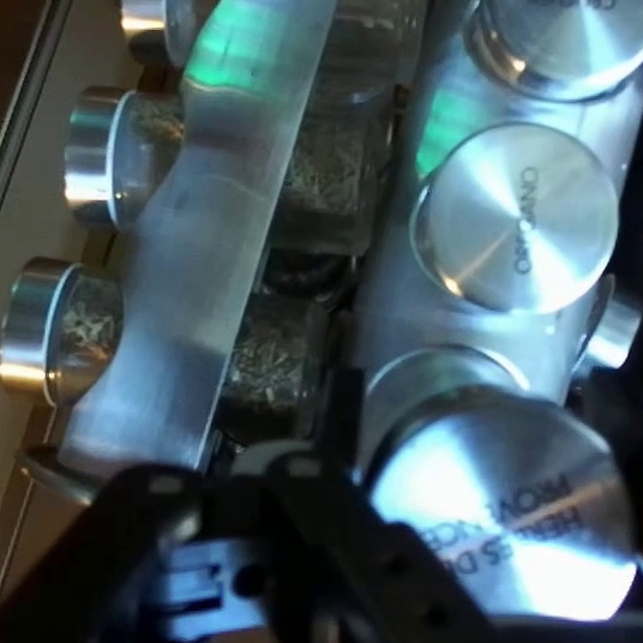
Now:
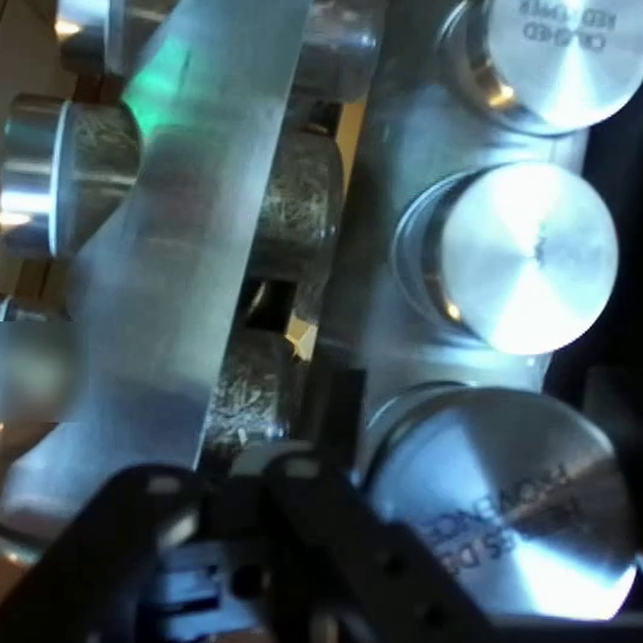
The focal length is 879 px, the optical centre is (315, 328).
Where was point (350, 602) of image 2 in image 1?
on the gripper
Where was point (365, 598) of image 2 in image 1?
on the gripper
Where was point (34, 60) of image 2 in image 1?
[104, 40]
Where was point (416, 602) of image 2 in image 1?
on the gripper
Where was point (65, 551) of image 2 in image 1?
on the gripper
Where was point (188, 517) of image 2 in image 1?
on the gripper
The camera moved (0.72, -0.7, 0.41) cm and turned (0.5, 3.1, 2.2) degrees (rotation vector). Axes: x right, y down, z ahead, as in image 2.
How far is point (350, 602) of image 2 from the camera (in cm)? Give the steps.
Same point in image 1: it moves with the camera, so can't triangulate
Depth by eye ≈ 9.3 cm
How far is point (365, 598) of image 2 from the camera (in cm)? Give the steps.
Same point in image 1: it moves with the camera, so can't triangulate
Depth by eye ≈ 9.0 cm
